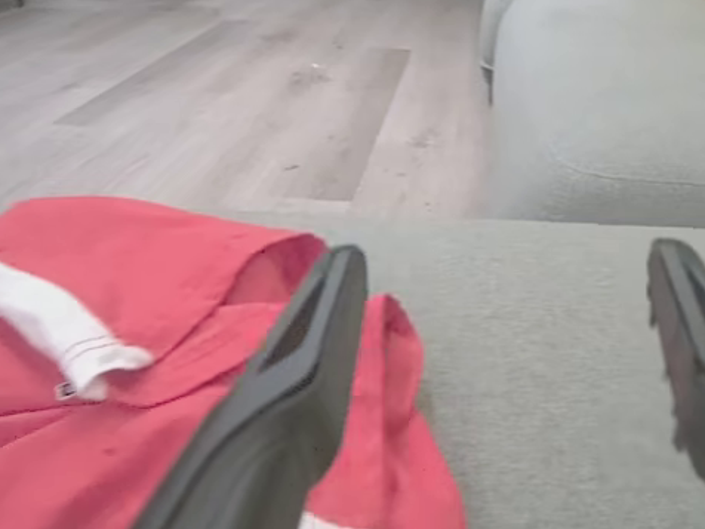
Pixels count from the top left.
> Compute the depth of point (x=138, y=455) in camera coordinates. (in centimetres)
25.5 centimetres.
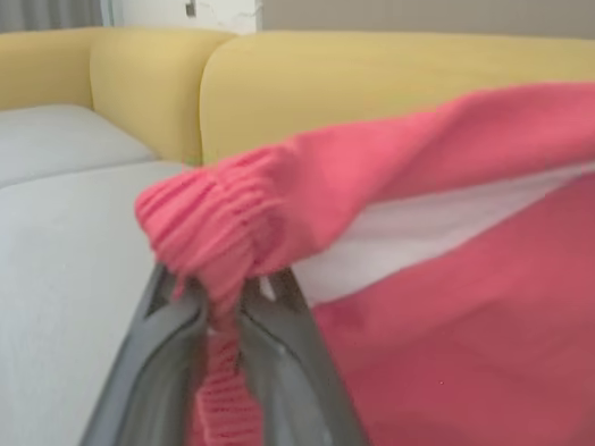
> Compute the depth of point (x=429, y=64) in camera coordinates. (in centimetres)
83.2 centimetres.
